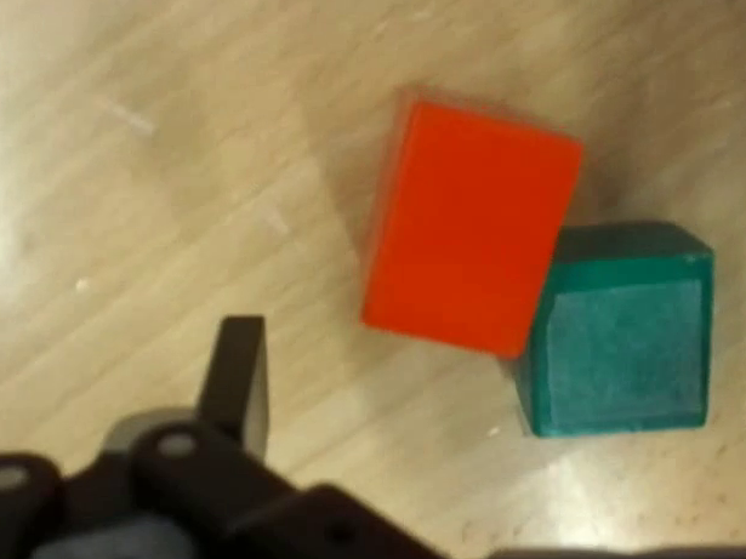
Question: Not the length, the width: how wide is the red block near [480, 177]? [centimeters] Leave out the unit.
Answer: 2.8

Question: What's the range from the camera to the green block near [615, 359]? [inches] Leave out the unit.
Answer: 6.2

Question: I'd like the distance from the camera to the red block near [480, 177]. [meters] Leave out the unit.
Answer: 0.133

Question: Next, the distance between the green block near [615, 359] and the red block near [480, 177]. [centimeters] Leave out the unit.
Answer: 4.6

